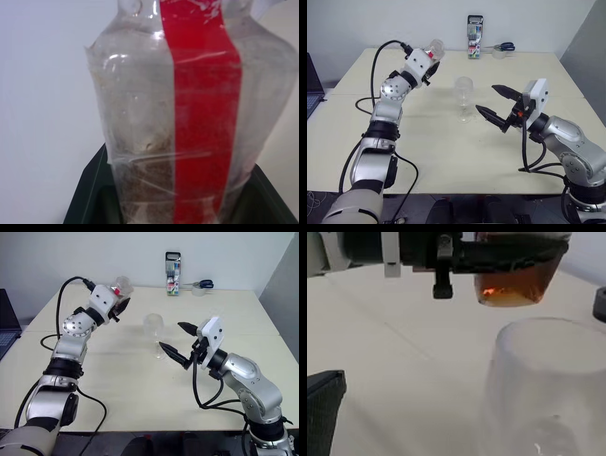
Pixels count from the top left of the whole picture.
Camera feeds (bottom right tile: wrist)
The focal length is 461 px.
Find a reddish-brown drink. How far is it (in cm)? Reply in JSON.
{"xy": [512, 283], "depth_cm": 30.6}
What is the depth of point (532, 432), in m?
0.205
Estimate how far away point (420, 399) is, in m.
0.445
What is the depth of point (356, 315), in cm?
59.4
